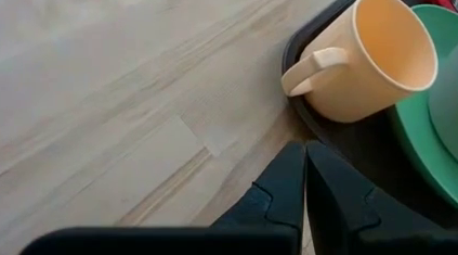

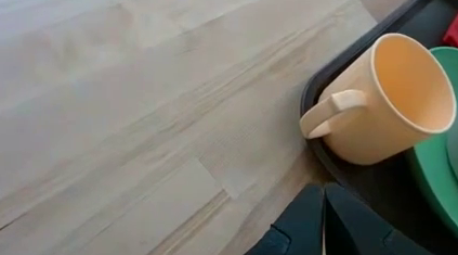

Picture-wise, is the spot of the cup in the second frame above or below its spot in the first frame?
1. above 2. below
2
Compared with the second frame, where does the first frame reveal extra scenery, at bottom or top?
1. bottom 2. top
1
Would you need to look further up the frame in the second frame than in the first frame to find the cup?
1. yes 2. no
2
